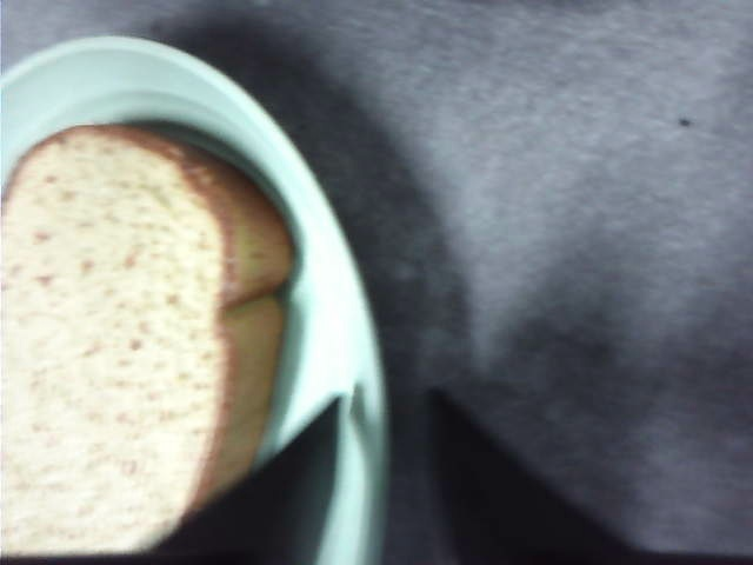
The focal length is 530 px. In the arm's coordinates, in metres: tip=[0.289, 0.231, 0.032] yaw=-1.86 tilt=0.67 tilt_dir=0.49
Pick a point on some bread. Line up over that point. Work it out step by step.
Bread: pixel (106, 340)
Spot straight below the gripper: (401, 405)
Error right in the image ≈ -0.077 m
Error up in the image ≈ 0.014 m
Image right, in the arm's axes = (cos(yaw), sin(yaw)) = (cos(-1.86), sin(-1.86)) = (-0.285, -0.958)
Image up, in the arm's axes = (-sin(yaw), cos(yaw)) = (0.958, -0.285)
Move = error right * image right + error up * image up = -0.077 * (-0.285, -0.958) + 0.014 * (0.958, -0.285) = (0.035, 0.070) m
Target = tip + move = (0.289, 0.231) + (0.035, 0.070) = (0.324, 0.301) m
Length of the move = sqrt(0.035^2 + 0.070^2) = 0.078 m
Lined up before moving (within 0.02 m)? 0.078 >= 0.02, so no
